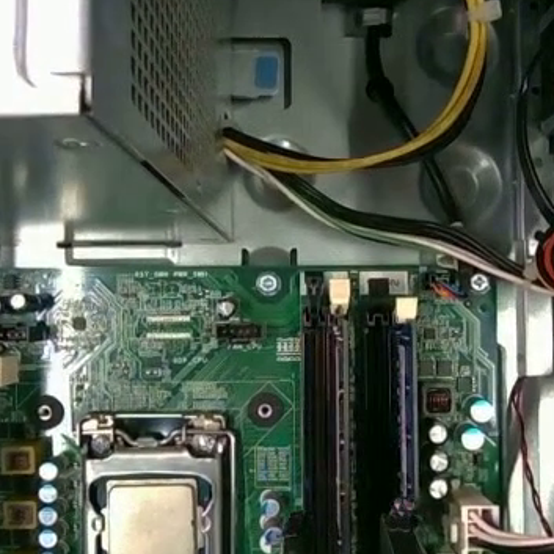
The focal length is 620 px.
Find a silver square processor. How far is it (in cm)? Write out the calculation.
Pixel: (151, 515)
Edges: (105, 528), (196, 528)
Size in pixels = 196 - 105 = 91 px
True size ≈ 3.0 cm
Distance = focal length · true size / size in pixels = 620 · 3.0 / 91 = 20.4 cm
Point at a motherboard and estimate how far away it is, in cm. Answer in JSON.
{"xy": [43, 441], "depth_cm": 21.1}
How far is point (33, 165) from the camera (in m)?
0.099
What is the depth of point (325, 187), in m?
0.226
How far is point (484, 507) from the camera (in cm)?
19.1
